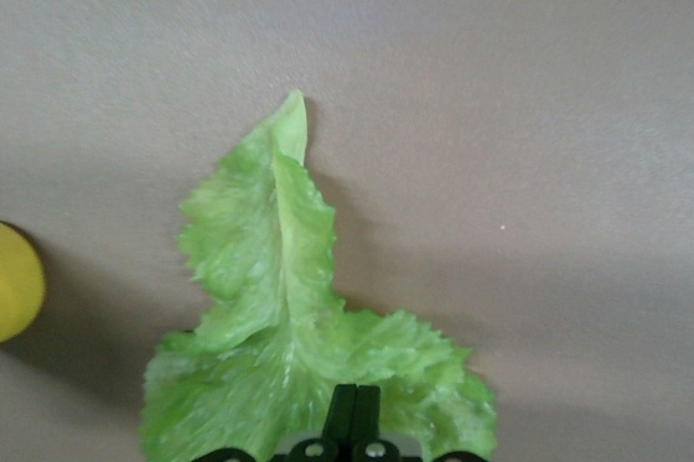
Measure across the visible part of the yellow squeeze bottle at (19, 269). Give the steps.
Physical size ≈ 3.7 cm
Edge pixels: (19, 233), (19, 333)
Size in the image = 333 − 233 = 100 px
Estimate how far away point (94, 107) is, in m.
0.17
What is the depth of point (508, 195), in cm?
17.1
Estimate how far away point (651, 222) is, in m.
0.17
